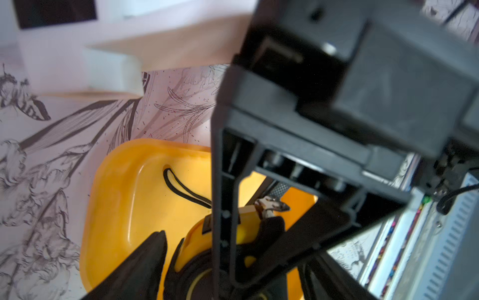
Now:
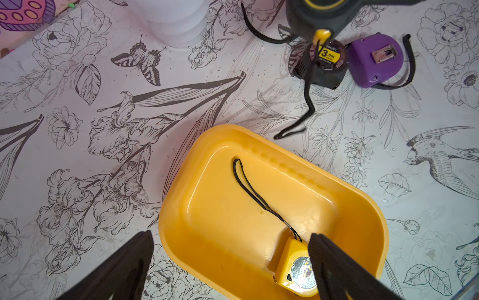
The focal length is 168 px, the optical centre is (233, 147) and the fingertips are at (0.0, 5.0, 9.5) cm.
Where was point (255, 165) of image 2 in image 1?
[188, 167]
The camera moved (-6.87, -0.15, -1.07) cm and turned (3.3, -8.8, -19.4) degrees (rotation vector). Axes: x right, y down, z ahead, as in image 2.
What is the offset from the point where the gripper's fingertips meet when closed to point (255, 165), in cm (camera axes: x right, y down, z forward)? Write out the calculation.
Same point in image 1: (188, 167)
Lens distortion: small
Without the rotation = (188, 167) rotated by (-3.3, 8.8, 19.4) degrees = (209, 164)
Shift in x = 209 - 255 = -46 px
Pixels from centre = 209 - 233 = -24 px
Depth = (focal length * move right - pixels from centre * move ahead) / shift = (168 * (-6.87) - (-24) * (-1.07)) / (-46) = (-1154.16 - 25.68) / (-46) = -1179.84 / (-46) = 25.6 cm
Right of the camera ~ 3.4 cm
Down from the camera ~ 2.6 cm
Offset = (right, down, depth) - fingertips = (3.4, 2.6, 25.6) - (0.0, 5.0, 9.5) = (3.4, -2.4, 16.1) cm
Between the fingers? no
